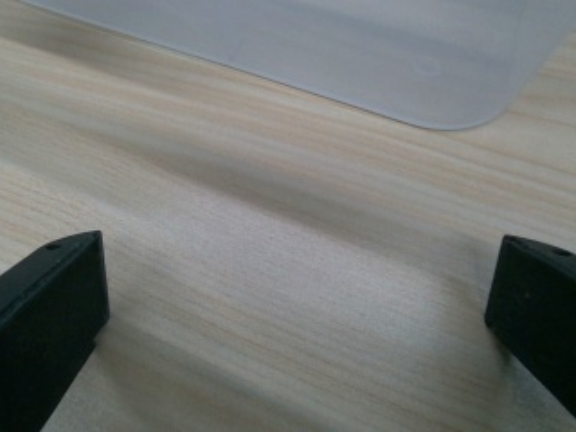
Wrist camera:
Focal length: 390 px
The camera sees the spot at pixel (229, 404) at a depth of 8.8 centimetres.
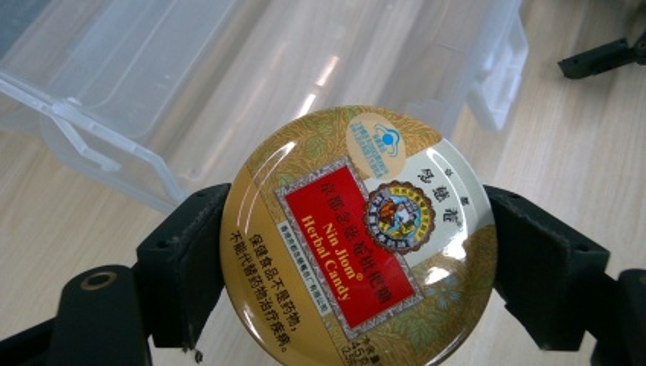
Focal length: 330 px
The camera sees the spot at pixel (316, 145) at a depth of 8.1 centimetres.
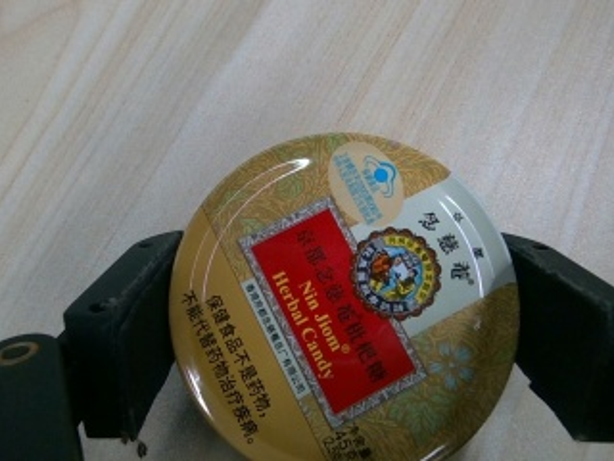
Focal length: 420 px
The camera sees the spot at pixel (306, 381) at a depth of 8.0 centimetres.
